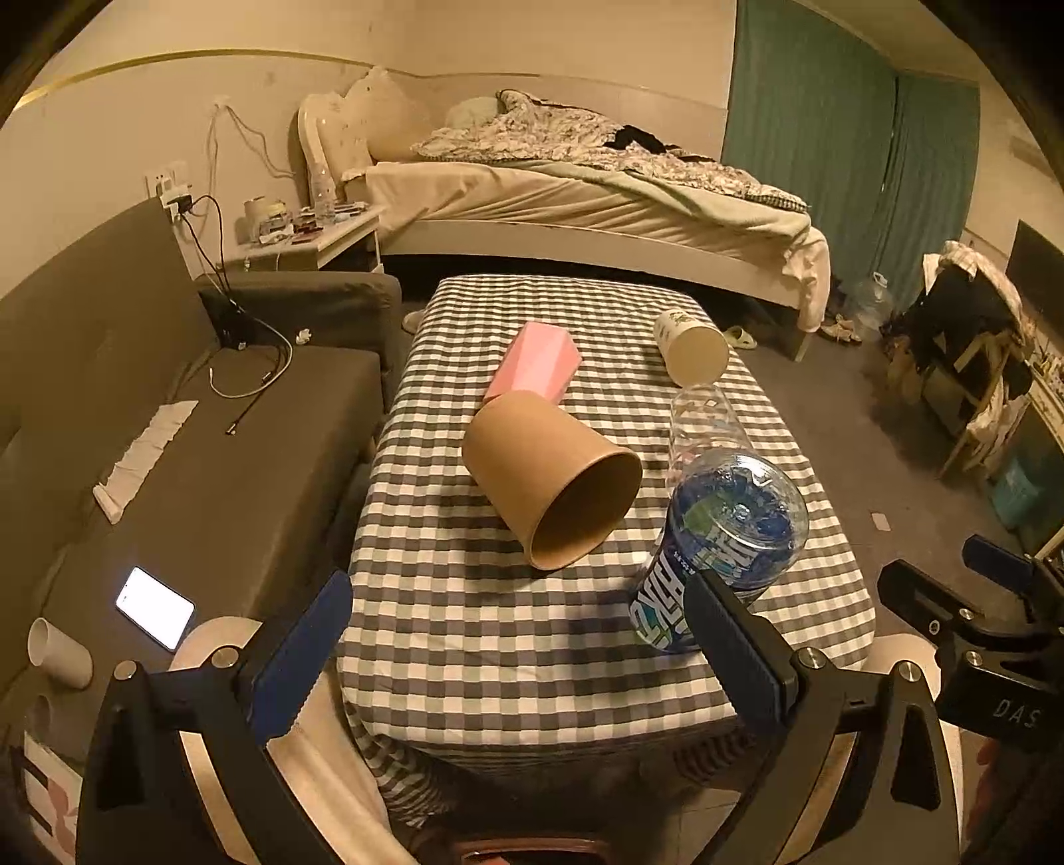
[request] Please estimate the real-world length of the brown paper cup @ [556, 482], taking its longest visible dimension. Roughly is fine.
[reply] 11 cm
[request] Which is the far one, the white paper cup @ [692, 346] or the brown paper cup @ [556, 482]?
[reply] the white paper cup
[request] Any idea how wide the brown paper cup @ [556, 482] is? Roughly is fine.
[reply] 7 cm
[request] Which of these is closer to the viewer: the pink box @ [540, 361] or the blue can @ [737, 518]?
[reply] the blue can
